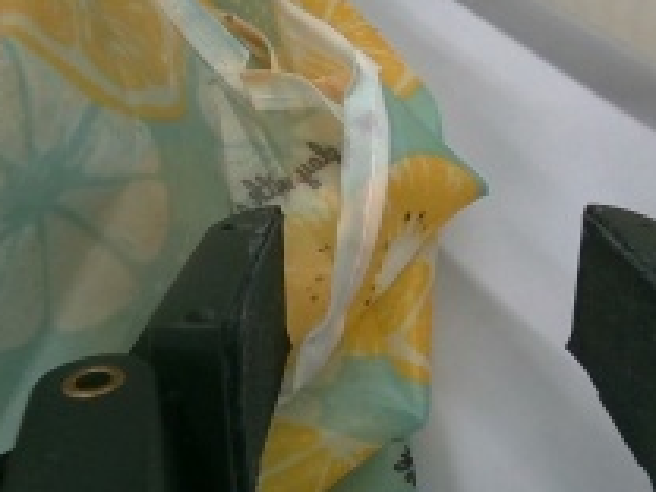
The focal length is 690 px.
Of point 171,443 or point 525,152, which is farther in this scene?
point 525,152

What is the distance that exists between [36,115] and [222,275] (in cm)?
3.6

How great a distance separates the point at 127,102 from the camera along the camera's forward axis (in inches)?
4.30

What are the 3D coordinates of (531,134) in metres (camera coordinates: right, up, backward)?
(0.049, 0.027, -0.160)

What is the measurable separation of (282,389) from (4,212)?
0.045 meters

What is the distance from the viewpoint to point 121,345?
0.097 m

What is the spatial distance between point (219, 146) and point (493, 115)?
72mm

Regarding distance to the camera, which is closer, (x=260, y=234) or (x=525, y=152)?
(x=260, y=234)

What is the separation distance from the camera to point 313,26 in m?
0.133

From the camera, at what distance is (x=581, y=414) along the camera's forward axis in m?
0.127

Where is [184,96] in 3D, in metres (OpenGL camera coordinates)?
(-0.026, 0.027, -0.127)

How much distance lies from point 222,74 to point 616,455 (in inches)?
4.04

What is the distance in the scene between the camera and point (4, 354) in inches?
3.79

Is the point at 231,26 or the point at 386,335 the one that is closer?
the point at 386,335

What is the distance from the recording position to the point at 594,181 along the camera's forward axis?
0.149 m

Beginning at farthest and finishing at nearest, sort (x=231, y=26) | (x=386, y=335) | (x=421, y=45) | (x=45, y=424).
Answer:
1. (x=421, y=45)
2. (x=231, y=26)
3. (x=386, y=335)
4. (x=45, y=424)

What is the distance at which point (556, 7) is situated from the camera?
0.567ft

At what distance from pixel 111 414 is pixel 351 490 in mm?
63

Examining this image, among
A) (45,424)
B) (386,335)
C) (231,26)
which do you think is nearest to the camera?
(45,424)

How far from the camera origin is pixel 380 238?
0.110m

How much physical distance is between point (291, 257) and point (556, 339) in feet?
0.199

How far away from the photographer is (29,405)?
0.067 metres

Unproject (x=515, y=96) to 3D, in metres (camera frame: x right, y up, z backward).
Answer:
(0.047, 0.037, -0.166)
